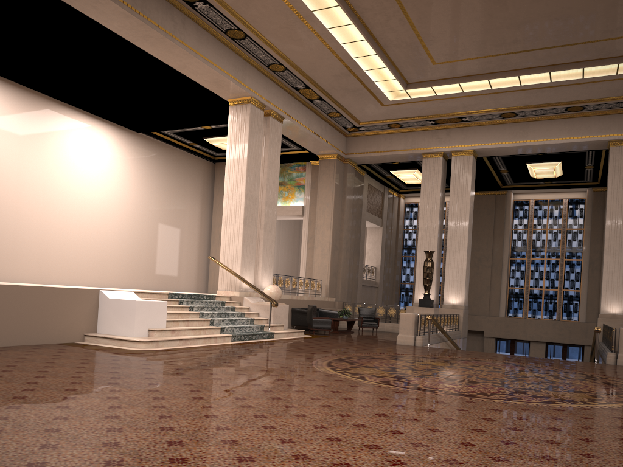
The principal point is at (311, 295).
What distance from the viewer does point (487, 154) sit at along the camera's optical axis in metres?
18.5

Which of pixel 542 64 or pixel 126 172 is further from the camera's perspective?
pixel 126 172

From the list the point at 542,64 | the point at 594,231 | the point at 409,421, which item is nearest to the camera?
the point at 409,421

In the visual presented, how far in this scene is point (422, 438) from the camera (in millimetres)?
4184

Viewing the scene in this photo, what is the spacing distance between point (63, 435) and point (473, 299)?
22682mm

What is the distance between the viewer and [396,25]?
1235 cm

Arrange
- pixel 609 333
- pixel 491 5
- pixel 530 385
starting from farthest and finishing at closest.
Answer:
pixel 609 333
pixel 491 5
pixel 530 385

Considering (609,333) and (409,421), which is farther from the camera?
(609,333)

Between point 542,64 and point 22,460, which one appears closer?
point 22,460

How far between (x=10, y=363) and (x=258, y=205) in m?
9.67

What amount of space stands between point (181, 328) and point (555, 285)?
18.6 m

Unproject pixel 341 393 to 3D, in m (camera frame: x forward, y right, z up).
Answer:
(6.01, 0.34, -1.10)

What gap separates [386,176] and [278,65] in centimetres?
987

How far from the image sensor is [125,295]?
34.0 ft

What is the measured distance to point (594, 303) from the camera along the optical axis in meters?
22.3

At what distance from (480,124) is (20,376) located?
53.4ft

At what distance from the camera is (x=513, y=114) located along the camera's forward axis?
16988mm

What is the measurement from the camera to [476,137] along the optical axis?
58.8ft

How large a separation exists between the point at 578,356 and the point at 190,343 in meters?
18.5

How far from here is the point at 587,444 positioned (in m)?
4.33

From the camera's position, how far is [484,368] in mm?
9347

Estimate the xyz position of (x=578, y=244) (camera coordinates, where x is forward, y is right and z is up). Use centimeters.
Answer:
(2320, 1157, 218)

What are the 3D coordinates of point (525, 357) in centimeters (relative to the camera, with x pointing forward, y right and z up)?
(1191, 477, -140)
